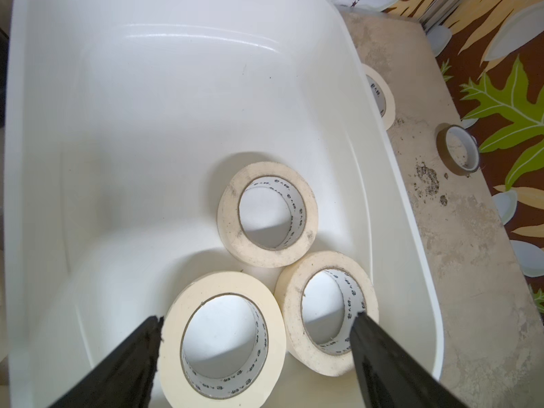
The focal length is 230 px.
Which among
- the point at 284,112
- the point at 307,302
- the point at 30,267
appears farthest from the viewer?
the point at 284,112

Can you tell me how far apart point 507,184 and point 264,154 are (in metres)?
0.546

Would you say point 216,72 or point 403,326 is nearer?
point 403,326

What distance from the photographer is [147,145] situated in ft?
0.839

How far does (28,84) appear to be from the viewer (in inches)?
6.09

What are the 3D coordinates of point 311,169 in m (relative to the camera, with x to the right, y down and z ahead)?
(0.055, -0.046, 0.328)

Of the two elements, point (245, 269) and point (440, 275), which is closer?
point (245, 269)

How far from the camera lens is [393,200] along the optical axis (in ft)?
0.850

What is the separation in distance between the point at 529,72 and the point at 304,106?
1.512 ft

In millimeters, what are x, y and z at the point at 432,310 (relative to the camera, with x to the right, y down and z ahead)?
(156, 97, 232)

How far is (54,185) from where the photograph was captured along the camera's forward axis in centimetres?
17.0

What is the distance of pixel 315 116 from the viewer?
34.3 cm

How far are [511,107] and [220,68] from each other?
0.580m

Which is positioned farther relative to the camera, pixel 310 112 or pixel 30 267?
pixel 310 112

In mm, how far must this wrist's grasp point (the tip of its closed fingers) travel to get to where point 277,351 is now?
150

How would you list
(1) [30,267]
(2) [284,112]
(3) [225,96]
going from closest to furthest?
(1) [30,267] < (3) [225,96] < (2) [284,112]

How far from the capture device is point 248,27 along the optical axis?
0.318 meters

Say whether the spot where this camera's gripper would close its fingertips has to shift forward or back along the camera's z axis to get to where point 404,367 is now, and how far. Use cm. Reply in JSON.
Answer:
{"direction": "back", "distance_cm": 2.6}

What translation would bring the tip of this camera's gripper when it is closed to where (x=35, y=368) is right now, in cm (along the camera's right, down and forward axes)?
(-13.0, 3.9, 2.9)

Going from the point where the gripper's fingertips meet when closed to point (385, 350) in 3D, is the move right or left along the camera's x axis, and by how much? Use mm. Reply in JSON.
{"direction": "right", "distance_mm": 42}

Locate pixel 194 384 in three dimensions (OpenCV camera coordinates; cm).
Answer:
(-6.6, 14.3, 19.3)

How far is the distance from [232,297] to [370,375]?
0.187m

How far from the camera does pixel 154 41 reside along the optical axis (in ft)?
0.927

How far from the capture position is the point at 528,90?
1.503 ft

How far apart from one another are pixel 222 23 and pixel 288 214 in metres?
0.258

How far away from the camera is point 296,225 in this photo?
0.279 m

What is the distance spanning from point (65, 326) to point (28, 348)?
0.035 meters
